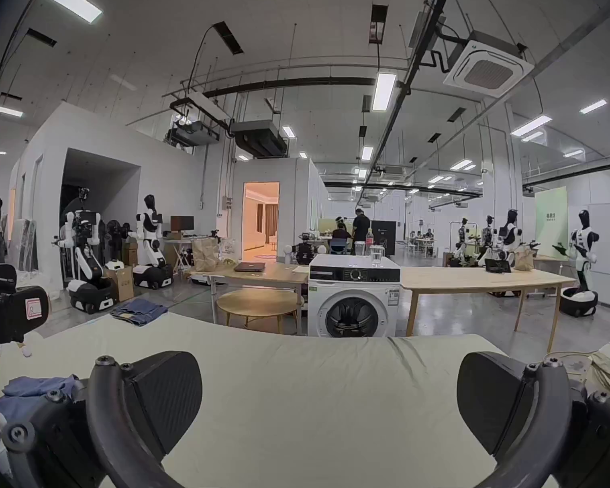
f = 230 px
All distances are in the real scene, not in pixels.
distance between the point at x=336, y=429 and the point at x=386, y=54: 5.74 metres
3D dist the point at x=302, y=343 to the point at x=190, y=183: 6.10 metres
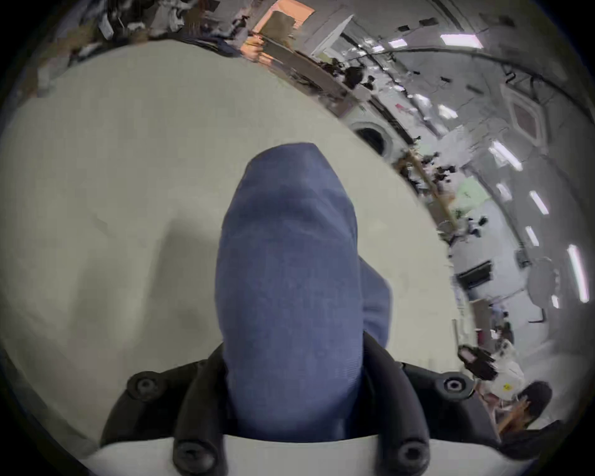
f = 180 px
distance between the point at x=246, y=85 and the point at x=215, y=148: 0.35 metres
3D dist the point at x=446, y=158 to the point at x=239, y=103: 7.07 metres
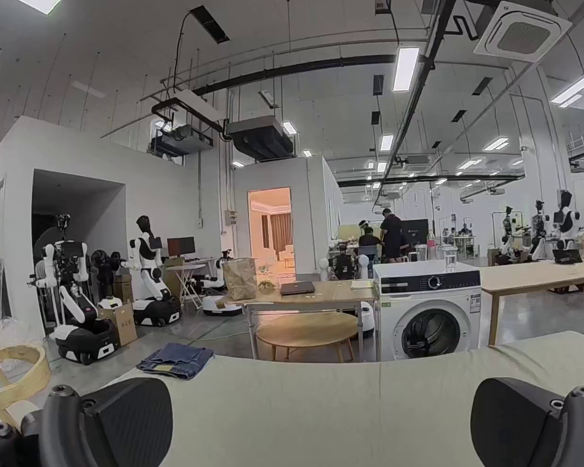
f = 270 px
distance between the point at x=402, y=299 and the point at x=248, y=42: 5.67 metres
3D dist the point at x=168, y=241 to the point at x=318, y=391: 5.00 metres
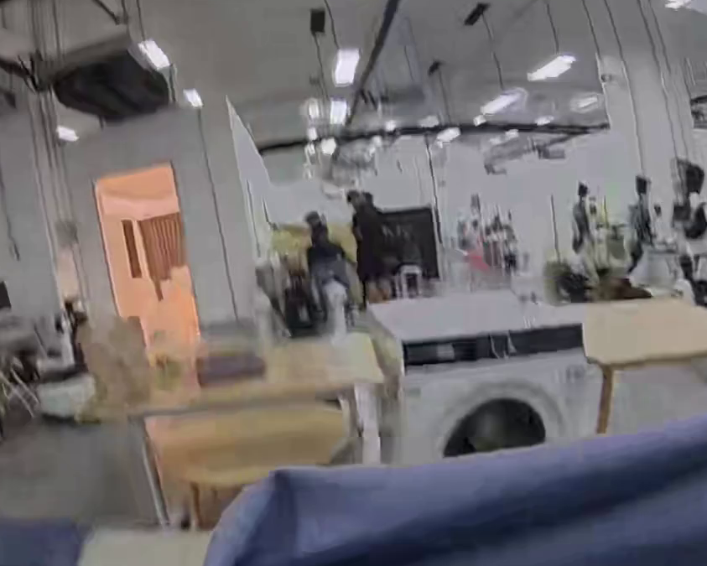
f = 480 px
distance between the point at x=134, y=513 and the point at x=385, y=35: 6.18 metres
3D dist the point at x=194, y=378 to the point at x=277, y=385: 0.30 metres
